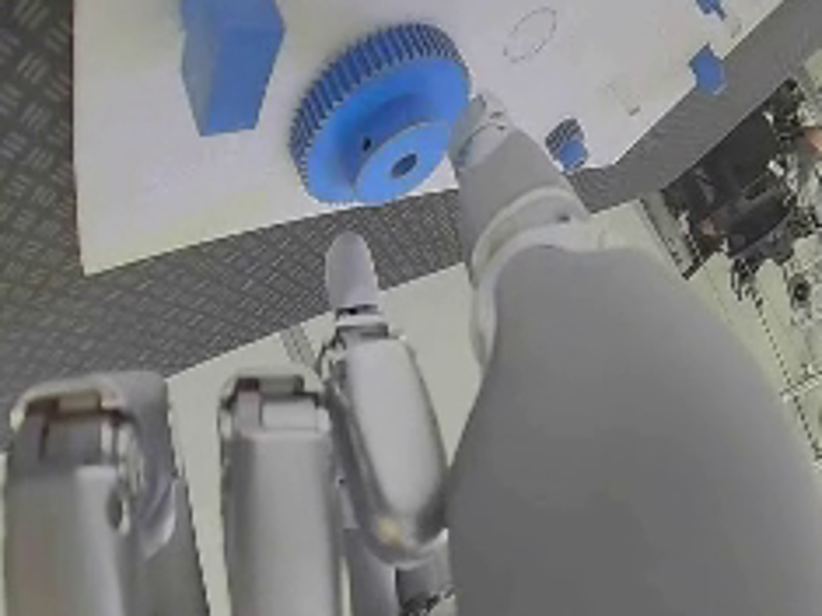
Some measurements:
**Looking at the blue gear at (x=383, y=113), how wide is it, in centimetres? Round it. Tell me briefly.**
Best guess: 6 centimeters.

